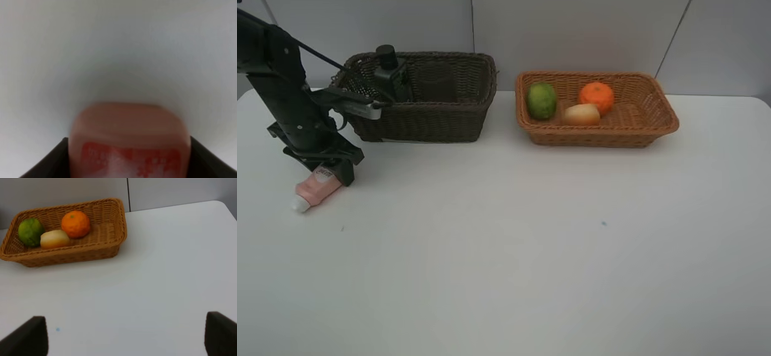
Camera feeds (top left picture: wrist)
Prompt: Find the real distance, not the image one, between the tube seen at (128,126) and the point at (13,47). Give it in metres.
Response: 0.063 m

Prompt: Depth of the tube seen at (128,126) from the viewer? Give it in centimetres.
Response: 9.7 cm

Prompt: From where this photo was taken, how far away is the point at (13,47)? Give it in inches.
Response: 4.1 in

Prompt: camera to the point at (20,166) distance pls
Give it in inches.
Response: 5.0 in

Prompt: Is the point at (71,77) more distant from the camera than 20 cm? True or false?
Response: false

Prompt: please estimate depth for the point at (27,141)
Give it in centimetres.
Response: 12.2 cm

